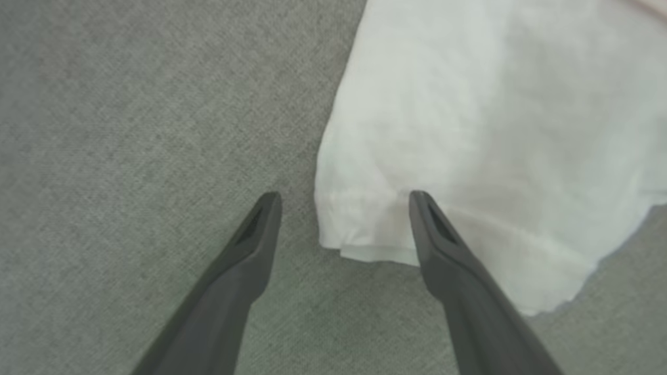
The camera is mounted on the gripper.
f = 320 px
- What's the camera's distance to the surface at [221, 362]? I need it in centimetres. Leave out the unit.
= 6.6
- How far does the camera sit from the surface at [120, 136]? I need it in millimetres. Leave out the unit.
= 108
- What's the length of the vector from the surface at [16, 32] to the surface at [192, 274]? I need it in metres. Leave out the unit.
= 0.104
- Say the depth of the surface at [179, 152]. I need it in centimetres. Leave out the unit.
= 10.9
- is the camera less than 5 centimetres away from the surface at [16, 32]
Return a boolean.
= False
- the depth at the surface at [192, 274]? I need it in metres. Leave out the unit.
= 0.117
